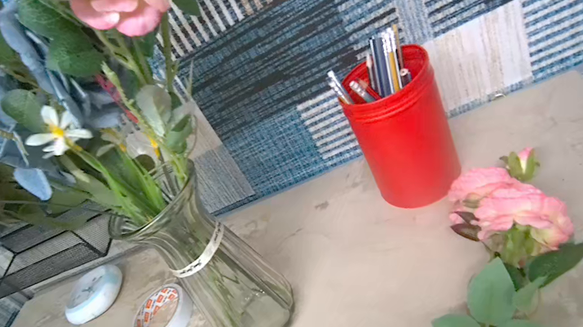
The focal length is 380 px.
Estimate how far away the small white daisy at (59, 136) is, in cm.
25.6
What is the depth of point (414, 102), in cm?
40.4
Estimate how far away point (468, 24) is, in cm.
51.8
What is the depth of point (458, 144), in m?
0.527
